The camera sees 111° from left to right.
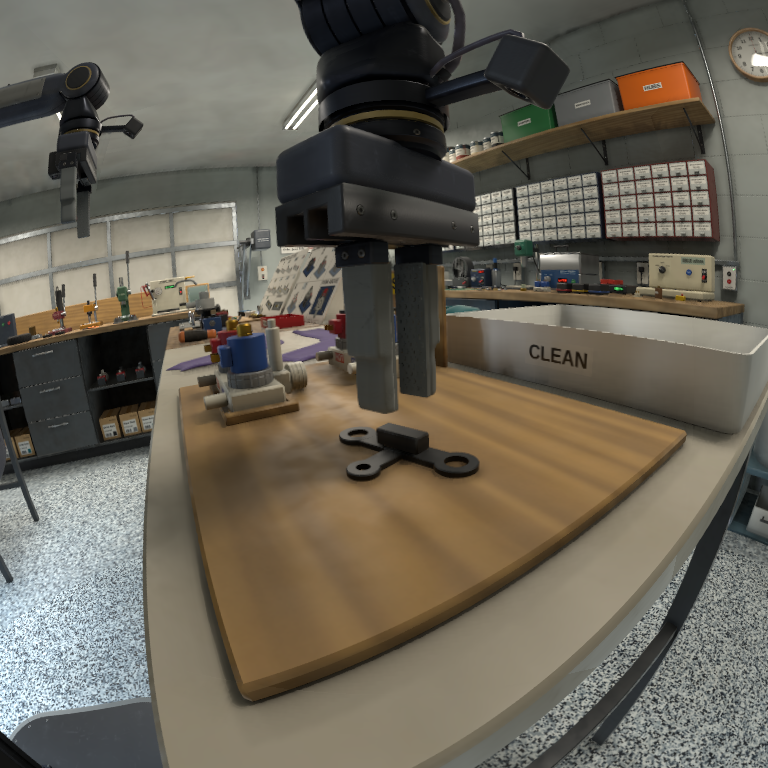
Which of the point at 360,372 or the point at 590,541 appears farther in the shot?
the point at 360,372

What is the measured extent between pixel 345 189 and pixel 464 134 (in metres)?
3.203

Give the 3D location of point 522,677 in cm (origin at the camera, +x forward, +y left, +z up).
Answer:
(8.6, -3.9, -8.3)

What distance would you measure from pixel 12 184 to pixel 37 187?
1.256ft

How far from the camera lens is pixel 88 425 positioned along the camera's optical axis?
7.146 feet

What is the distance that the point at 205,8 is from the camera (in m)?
1.256

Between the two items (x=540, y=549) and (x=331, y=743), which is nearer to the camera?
(x=331, y=743)

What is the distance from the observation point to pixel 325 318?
1.151m

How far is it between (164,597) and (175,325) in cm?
267.3

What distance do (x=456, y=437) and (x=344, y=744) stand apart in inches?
7.38

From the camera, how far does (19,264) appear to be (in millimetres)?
3032

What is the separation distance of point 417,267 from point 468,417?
0.117 metres

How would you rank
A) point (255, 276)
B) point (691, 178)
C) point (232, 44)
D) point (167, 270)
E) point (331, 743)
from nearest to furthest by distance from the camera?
point (331, 743)
point (691, 178)
point (232, 44)
point (167, 270)
point (255, 276)

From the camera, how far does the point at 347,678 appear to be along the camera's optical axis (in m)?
0.091

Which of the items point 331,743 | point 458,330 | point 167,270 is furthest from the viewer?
point 167,270

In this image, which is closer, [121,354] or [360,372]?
[360,372]

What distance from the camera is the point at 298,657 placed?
9.0 centimetres

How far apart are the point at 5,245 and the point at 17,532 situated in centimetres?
378.0

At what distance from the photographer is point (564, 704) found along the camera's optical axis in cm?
67.8

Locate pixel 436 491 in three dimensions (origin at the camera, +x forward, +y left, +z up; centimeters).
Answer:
(17.9, -2.5, -5.0)

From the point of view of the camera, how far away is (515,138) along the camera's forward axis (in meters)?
1.959

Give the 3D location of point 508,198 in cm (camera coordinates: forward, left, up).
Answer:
(227.2, -80.3, 119.7)

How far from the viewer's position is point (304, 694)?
0.085 metres
